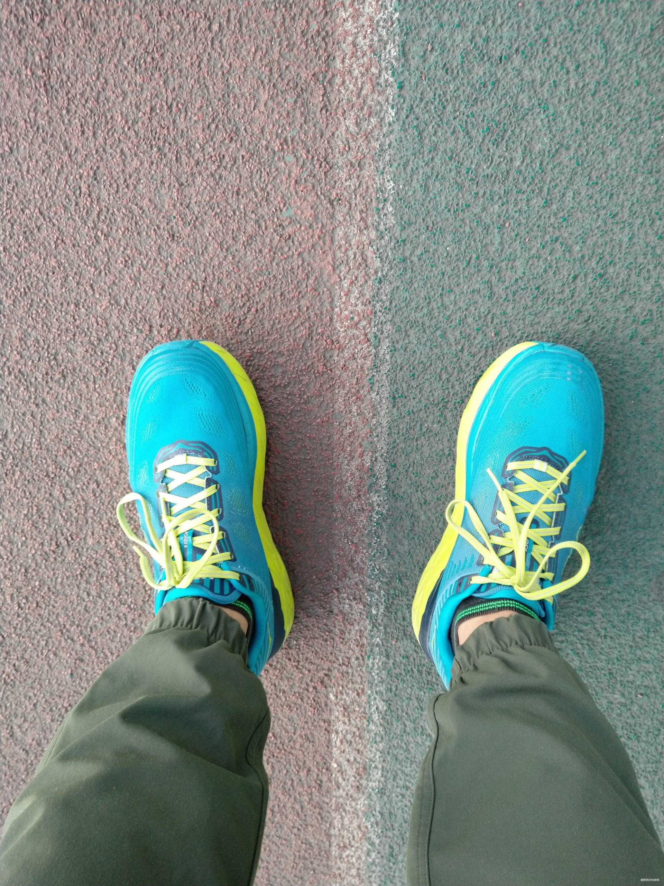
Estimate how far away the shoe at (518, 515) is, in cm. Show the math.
Opposite edges: (538, 342), (446, 687)
Physical size parallel to the image plane ≈ 29.4 cm
Apparent size = √((538 − 446)² + (687 − 342)²) = 357 px
Focal length ≈ 690 px
Distance from the camera = focal length × physical size ÷ apparent size = 690 × 29.4 ÷ 357 = 56.8 cm
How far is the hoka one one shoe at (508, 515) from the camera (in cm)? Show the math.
Opposite edges: (538, 342), (447, 687)
Physical size parallel to the image plane ≈ 29.4 cm
Apparent size = √((538 − 447)² + (687 − 342)²) = 357 px
Distance from the camera = focal length × physical size ÷ apparent size = 690 × 29.4 ÷ 357 = 56.8 cm
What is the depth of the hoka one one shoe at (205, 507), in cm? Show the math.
Opposite edges: (202, 341), (255, 674)
Physical size parallel to the image plane ≈ 28.1 cm
Apparent size = √((255 − 202)² + (674 − 341)²) = 337 px
Distance from the camera = focal length × physical size ÷ apparent size = 690 × 28.1 ÷ 337 = 57.5 cm
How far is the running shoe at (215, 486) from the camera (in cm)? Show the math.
Opposite edges: (198, 340), (250, 669)
Physical size parallel to the image plane ≈ 27.8 cm
Apparent size = √((250 − 198)² + (669 − 340)²) = 333 px
Distance from the camera = focal length × physical size ÷ apparent size = 690 × 27.8 ÷ 333 = 57.6 cm
